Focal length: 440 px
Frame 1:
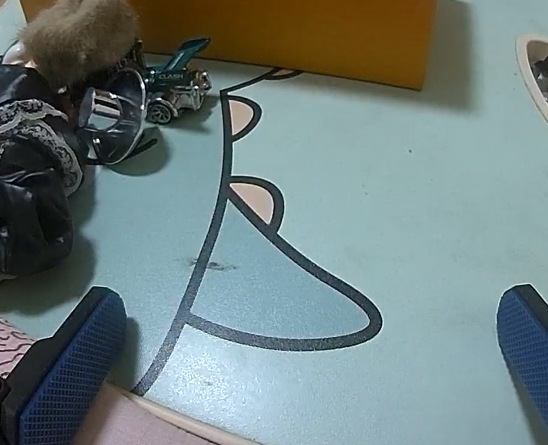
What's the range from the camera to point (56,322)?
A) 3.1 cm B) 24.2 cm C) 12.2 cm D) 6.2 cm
C) 12.2 cm
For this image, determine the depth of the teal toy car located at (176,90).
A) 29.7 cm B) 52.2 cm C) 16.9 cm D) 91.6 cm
C) 16.9 cm
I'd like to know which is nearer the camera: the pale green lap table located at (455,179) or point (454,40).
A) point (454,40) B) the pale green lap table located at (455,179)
B) the pale green lap table located at (455,179)
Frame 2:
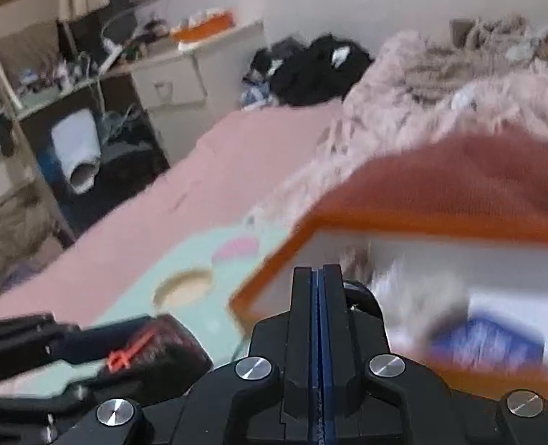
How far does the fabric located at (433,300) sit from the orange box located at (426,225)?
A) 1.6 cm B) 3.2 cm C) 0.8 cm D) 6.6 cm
D) 6.6 cm
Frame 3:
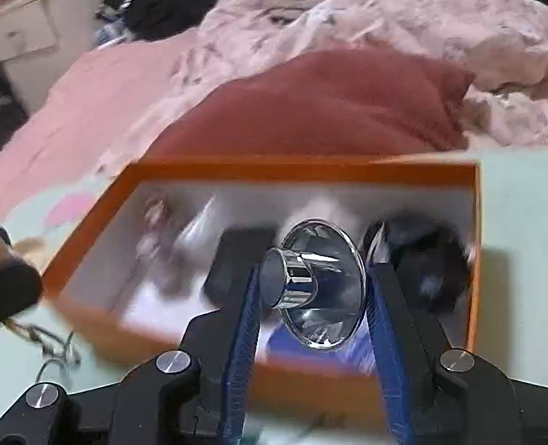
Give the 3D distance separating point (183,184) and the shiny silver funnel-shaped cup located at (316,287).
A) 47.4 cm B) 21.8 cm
B) 21.8 cm
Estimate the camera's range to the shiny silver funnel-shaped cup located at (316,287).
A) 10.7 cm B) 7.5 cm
A) 10.7 cm
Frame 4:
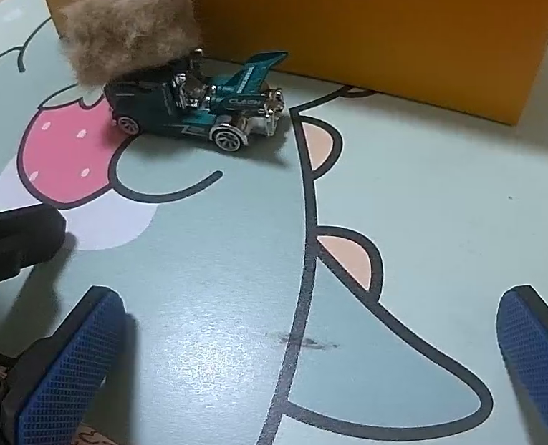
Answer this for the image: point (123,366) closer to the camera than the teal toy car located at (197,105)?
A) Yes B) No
A) Yes
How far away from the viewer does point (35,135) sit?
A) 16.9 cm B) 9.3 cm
A) 16.9 cm
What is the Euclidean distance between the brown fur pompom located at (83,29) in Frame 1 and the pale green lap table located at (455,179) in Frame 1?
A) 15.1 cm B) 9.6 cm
A) 15.1 cm
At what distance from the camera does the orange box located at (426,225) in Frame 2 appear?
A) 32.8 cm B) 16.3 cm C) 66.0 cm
A) 32.8 cm
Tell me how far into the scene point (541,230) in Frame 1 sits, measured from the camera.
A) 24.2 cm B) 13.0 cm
B) 13.0 cm
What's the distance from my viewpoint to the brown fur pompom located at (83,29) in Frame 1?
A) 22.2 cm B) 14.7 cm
B) 14.7 cm
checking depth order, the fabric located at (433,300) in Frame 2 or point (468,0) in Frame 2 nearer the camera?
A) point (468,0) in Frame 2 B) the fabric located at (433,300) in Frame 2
B) the fabric located at (433,300) in Frame 2
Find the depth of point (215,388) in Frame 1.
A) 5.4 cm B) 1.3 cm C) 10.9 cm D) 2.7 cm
C) 10.9 cm
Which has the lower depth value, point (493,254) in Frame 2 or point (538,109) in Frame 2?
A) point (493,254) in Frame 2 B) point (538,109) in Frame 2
A) point (493,254) in Frame 2
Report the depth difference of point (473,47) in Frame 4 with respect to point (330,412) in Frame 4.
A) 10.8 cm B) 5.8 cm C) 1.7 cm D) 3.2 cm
D) 3.2 cm
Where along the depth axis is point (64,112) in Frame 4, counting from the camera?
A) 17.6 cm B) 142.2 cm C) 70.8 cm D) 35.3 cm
A) 17.6 cm
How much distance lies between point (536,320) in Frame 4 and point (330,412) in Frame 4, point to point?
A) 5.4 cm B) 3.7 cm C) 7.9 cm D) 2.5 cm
A) 5.4 cm
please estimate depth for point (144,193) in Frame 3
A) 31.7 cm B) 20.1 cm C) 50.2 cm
A) 31.7 cm
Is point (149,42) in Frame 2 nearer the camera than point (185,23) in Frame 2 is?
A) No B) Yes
A) No
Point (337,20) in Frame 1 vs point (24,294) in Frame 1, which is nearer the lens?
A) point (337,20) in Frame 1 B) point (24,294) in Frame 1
B) point (24,294) in Frame 1
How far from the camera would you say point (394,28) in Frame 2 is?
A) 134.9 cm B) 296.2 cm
A) 134.9 cm
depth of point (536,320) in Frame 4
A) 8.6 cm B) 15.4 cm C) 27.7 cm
A) 8.6 cm
